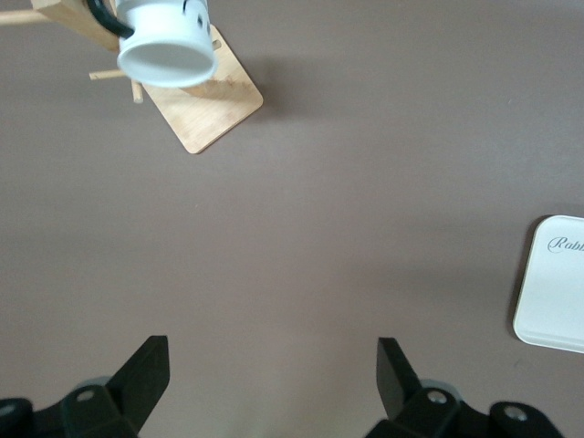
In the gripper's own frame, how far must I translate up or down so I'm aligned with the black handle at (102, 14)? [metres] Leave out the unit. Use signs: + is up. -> 0.23
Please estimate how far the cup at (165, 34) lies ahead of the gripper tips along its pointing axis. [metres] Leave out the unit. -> 0.17
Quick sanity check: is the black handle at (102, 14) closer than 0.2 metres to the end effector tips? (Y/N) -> N.
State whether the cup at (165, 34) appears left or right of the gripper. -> left
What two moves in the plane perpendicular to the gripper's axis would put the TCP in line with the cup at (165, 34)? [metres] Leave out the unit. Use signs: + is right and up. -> -0.10, 0.22
